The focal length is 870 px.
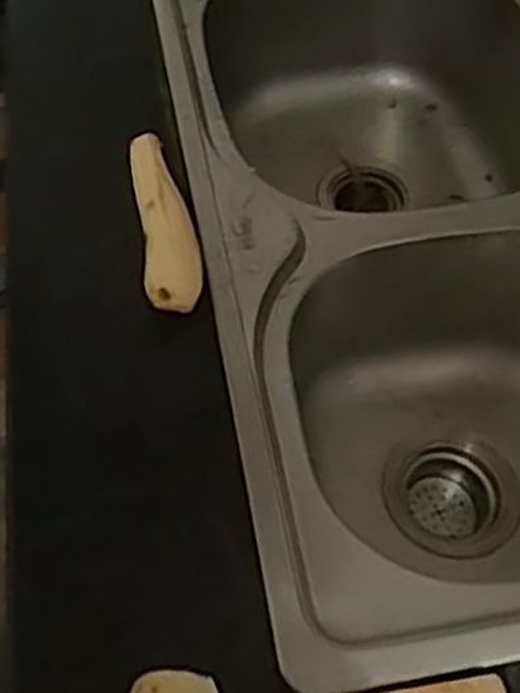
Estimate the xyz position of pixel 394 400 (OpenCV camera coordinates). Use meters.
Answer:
(0.111, 0.043, 0.742)

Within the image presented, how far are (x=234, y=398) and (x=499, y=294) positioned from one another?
26.0 centimetres

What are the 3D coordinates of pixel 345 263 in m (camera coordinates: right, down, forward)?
(0.062, -0.062, 0.637)

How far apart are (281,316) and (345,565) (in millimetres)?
168

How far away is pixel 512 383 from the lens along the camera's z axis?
2.469ft

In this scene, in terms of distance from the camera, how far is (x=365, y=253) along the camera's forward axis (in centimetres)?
64.3

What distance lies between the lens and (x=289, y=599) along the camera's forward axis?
19.70 inches

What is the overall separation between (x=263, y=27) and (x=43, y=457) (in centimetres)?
52.9

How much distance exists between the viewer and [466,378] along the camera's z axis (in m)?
0.750

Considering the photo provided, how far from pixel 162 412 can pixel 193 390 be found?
0.025 m

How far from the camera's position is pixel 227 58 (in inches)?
34.91

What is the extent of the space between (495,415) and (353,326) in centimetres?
14.5

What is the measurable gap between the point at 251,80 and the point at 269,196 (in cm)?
31.2

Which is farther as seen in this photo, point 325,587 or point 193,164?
point 193,164

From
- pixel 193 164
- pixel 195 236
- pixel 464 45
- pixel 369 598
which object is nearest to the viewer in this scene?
pixel 369 598

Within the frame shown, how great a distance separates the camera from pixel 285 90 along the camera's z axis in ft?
3.033

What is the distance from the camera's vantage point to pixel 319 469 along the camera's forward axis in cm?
74.8

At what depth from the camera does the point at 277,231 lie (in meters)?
0.628

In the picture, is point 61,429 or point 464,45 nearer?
point 61,429

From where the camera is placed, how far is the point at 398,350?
2.406 feet

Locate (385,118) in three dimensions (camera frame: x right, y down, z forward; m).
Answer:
(0.139, -0.252, 0.948)

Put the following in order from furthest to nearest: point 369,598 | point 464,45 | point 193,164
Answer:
point 464,45
point 193,164
point 369,598

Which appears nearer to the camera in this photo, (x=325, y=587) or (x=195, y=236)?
(x=325, y=587)
